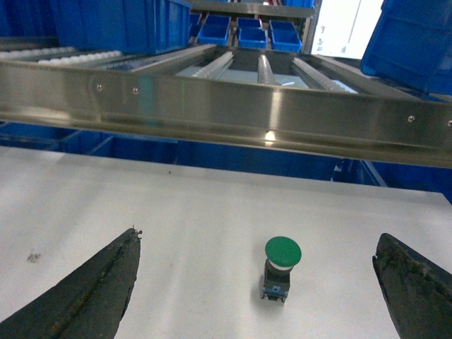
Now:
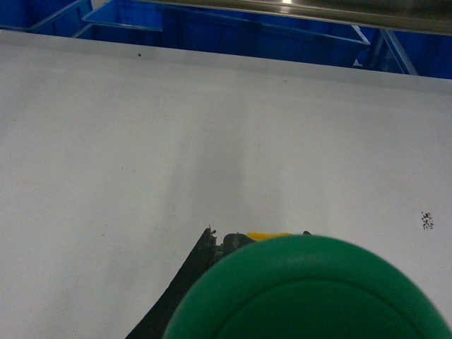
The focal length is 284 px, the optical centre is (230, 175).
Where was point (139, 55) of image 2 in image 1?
[169, 172]
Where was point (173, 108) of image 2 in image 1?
[198, 215]
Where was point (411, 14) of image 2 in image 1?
[369, 148]
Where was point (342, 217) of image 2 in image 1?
[339, 304]
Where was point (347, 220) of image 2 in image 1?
[342, 307]
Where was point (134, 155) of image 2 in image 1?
[169, 253]
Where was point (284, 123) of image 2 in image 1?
[285, 226]
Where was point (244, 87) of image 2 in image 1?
[252, 198]
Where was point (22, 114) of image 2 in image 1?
[80, 220]
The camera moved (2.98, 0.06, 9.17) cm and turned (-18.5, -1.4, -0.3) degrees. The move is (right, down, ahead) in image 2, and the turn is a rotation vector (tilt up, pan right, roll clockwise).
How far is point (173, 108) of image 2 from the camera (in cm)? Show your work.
Match in image 1: (198, 215)
Lens distortion: small
Without the rotation = (198, 215) rotated by (18.5, 1.4, 0.3) degrees = (205, 122)
Shift in x = 205 − 173 = 32 px
Pixels from centre = 205 − 230 = -25 px
Depth = (focal length × move right − pixels from centre × move ahead) ÷ shift = (284 × 2.98 − (-25) × 9.17) ÷ 32 = (846.32 − (-229.25)) ÷ 32 = 1075.57 ÷ 32 = 33.6 cm
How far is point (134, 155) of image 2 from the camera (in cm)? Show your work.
Match in image 1: (169, 253)
Lens distortion: small
Without the rotation = (169, 253) rotated by (18.5, 1.4, 0.3) degrees = (178, 159)
Shift in x = 178 − 134 = 44 px
Pixels from centre = 178 − 230 = -52 px
Depth = (focal length × move right − pixels from centre × move ahead) ÷ shift = (284 × 2.98 − (-52) × 9.17) ÷ 44 = (846.32 − (-476.84)) ÷ 44 = 1323.16 ÷ 44 = 30.1 cm
